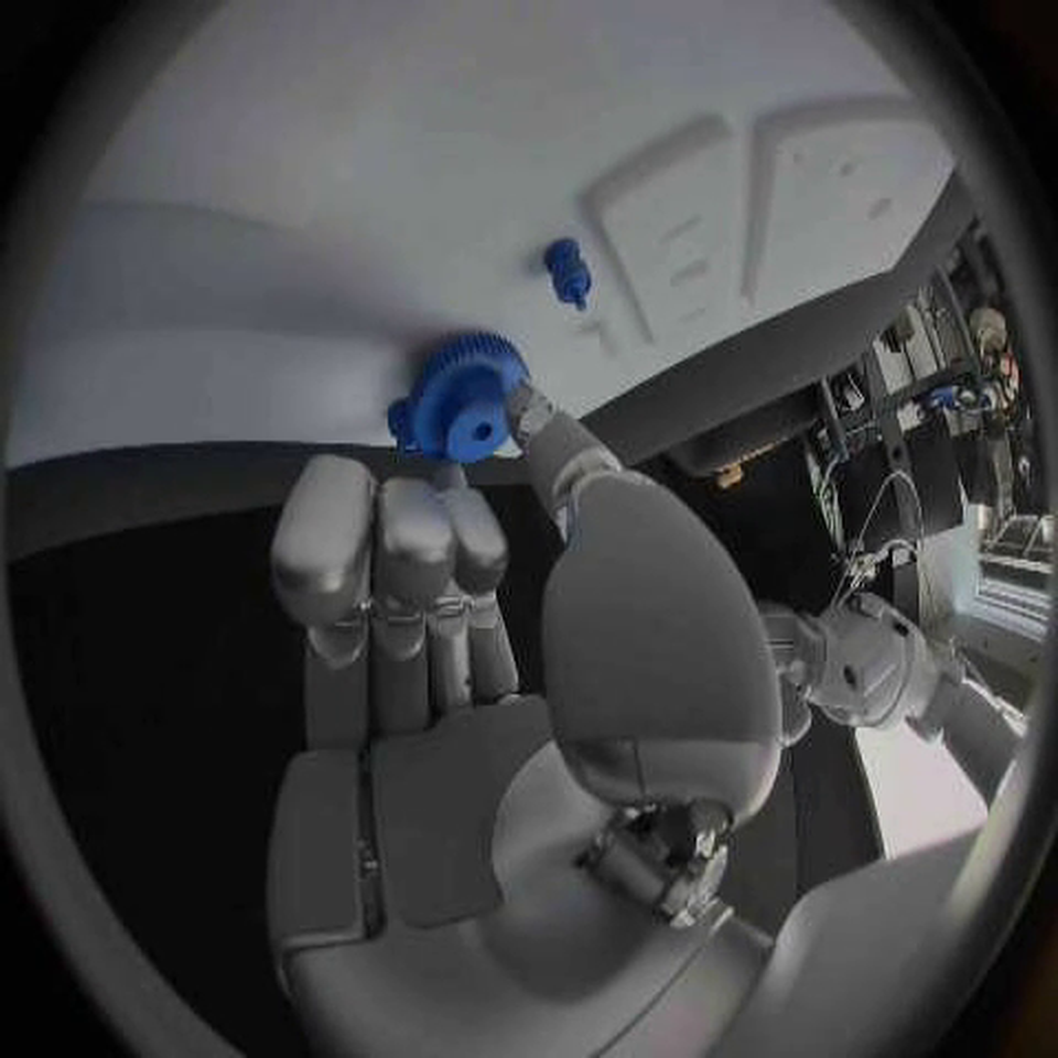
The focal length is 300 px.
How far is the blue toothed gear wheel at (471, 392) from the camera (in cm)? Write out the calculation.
Actual span ≈ 5.7 cm
Opposite edges: (424, 453), (510, 344)
Span in pixels = sqrt((510 - 424)^2 + (453 - 344)^2) = 139 px
Distance from the camera = focal length * actual span / span in pixels = 300 * 5.7 / 139 = 12.3 cm
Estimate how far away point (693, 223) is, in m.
0.077
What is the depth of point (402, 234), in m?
0.066
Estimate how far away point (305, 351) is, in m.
0.087
